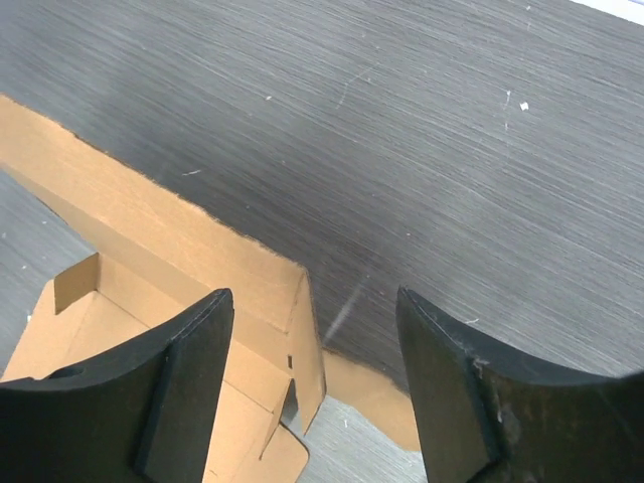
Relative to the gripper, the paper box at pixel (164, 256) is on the left.
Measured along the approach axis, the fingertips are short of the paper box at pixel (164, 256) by 0.056 m.
